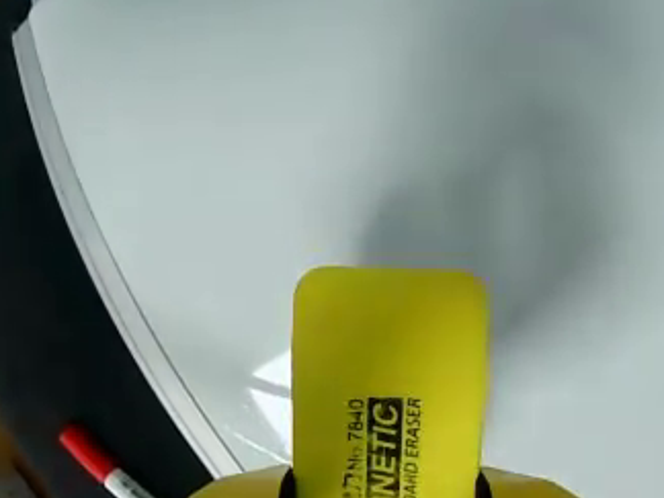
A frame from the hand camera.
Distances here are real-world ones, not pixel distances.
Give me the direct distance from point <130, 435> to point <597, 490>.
Going straight from point <130, 435> to point <597, 490> covers 24.4 cm.

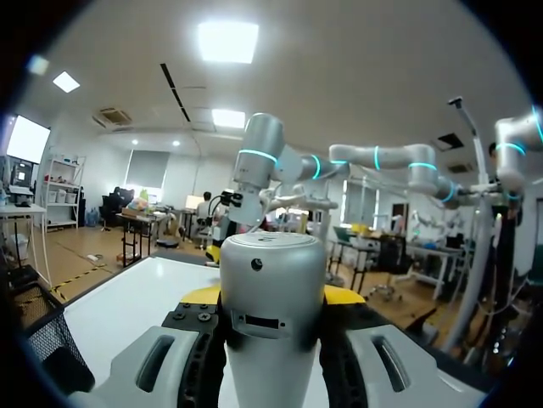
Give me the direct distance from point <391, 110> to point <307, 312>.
Going straight from point <391, 110> to point <307, 312> covers 287.1 cm.

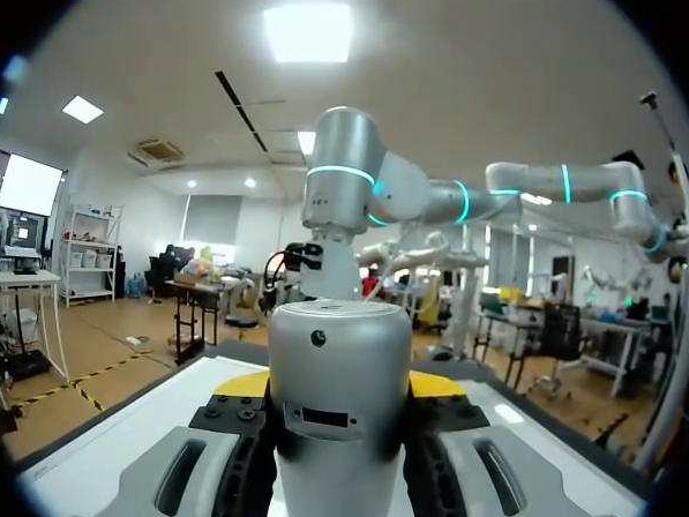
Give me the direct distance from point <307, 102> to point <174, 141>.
Going straight from point <307, 102> to point <174, 141> covers 220.4 cm.

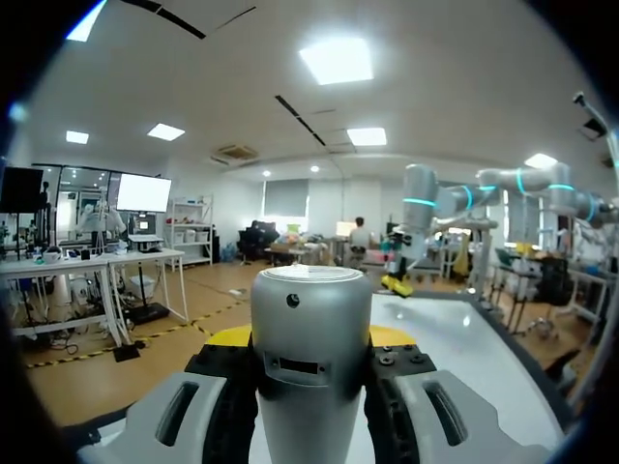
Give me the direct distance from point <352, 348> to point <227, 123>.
Going straight from point <352, 348> to point <227, 123> covers 346.4 cm.

